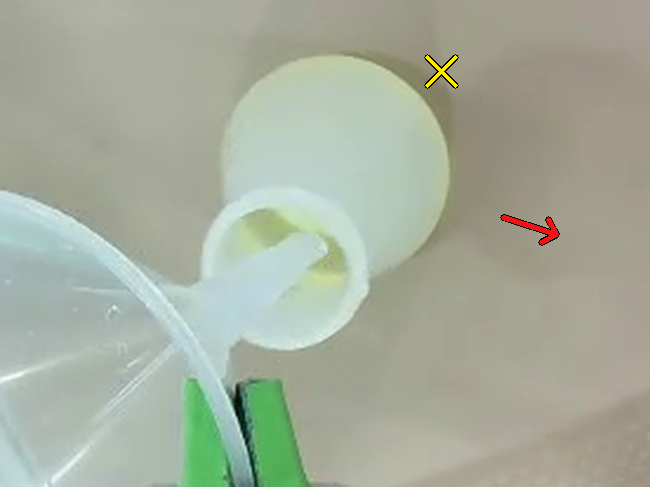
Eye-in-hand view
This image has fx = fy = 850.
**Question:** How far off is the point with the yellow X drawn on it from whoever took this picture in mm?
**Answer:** About 381 millimetres

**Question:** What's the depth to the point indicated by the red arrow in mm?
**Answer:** About 396 millimetres

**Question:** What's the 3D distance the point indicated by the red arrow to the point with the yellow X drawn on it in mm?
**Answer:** About 94 millimetres

